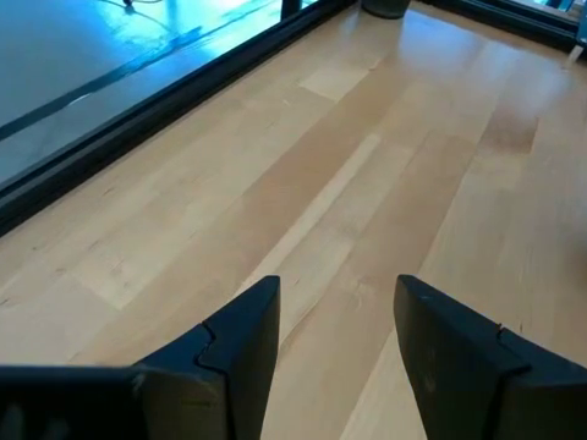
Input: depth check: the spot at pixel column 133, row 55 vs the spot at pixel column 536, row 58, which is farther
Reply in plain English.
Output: Probably the spot at pixel column 133, row 55.
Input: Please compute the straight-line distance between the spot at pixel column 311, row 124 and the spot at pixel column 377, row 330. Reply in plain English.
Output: Just about 0.211 m.
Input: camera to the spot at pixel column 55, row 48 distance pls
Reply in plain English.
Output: The depth is 2.035 m.
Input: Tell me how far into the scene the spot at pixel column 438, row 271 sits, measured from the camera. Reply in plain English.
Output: Looks like 0.280 m.
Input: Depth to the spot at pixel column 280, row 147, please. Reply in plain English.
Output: Its depth is about 0.351 m.
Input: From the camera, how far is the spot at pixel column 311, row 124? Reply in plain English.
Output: About 0.378 m.
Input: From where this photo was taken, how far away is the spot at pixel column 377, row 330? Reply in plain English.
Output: I'd estimate 0.245 m.
